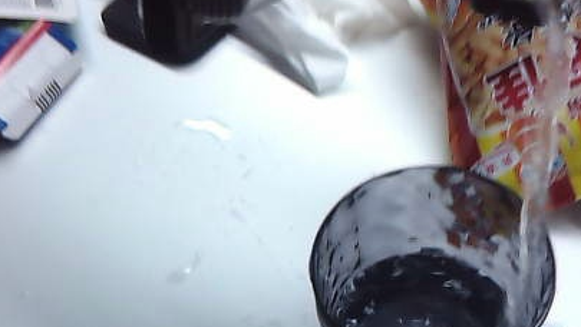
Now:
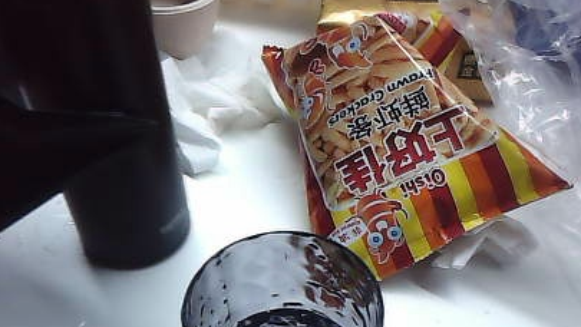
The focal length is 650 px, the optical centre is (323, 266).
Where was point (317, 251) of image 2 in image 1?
[468, 191]
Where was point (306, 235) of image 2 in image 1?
[454, 172]
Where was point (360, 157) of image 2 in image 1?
[517, 69]
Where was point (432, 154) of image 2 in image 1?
out of view
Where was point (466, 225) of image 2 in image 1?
out of view
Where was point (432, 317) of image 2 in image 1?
out of view
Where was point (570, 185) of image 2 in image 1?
out of view
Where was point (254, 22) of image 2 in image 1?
out of view
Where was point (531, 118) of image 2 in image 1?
out of view
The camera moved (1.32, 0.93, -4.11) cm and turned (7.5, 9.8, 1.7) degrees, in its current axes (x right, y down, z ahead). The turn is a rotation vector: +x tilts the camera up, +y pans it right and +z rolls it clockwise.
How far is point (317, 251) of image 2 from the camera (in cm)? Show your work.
Match in image 1: (468, 191)
Lens distortion: small
Without the rotation = (468, 191) rotated by (-7.5, -9.8, -1.7) degrees = (353, 275)
Shift in x = 353 - 317 = 36 px
Pixels from centre = 353 - 323 = 30 px
Depth = (focal length * move right - pixels from centre * move ahead) / shift = (650 * 1.32 - 30 * (-4.11)) / 36 = (858 - (-123.3)) / 36 = 981.3 / 36 = 27.3 cm
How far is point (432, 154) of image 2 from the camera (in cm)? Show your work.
Match in image 1: out of view, so can't triangulate
Estimated depth: about 36.0 cm
